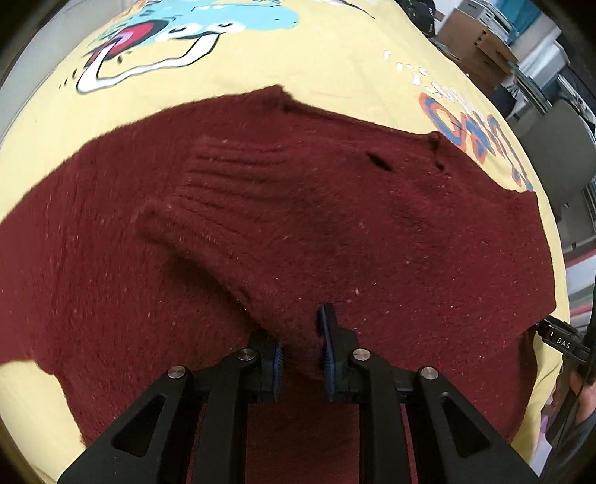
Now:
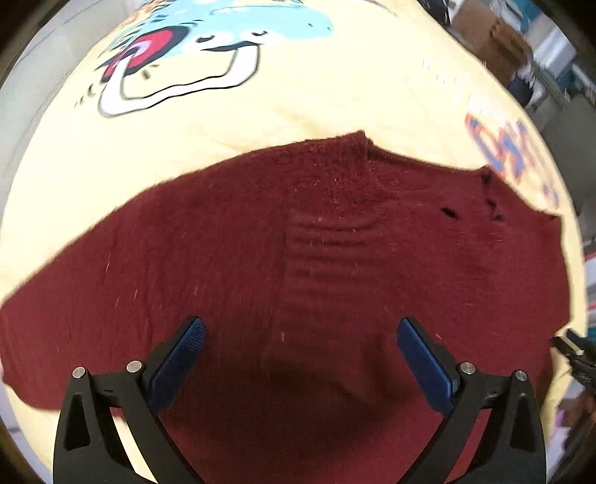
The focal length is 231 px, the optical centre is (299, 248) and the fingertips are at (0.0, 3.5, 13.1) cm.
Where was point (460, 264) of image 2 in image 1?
[390, 209]
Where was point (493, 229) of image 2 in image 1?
[438, 183]
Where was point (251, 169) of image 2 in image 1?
[168, 120]
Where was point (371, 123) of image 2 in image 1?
[302, 88]
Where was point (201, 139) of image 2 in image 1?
[144, 105]
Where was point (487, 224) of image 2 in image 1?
[431, 178]
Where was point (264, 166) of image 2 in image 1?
[180, 116]
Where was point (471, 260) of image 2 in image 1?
[405, 207]
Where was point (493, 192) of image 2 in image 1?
[443, 156]
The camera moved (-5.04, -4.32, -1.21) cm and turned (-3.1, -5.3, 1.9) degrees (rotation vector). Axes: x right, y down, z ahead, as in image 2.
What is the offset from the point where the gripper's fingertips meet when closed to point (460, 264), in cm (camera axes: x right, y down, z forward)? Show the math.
In image 1: (390, 209)
Lens distortion: too large to triangulate
Depth ≈ 13.6 cm
Right of the camera ≈ 11.6 cm
Down from the camera ≈ 1.1 cm
From the fingertips = (right, down, depth) - fingertips = (11.6, 1.1, 13.6) - (0.0, 3.5, 13.1) = (11.6, -2.4, 0.5) cm
Between the fingers? no
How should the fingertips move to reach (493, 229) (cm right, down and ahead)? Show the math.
In image 1: (438, 183)
Lens distortion: too large to triangulate
Depth ≈ 15.4 cm
Right of the camera ≈ 17.7 cm
Down from the camera ≈ -1.7 cm
From the fingertips = (right, down, depth) - fingertips = (17.7, -1.7, 15.4) - (0.0, 3.5, 13.1) = (17.7, -5.2, 2.3) cm
Between the fingers? no
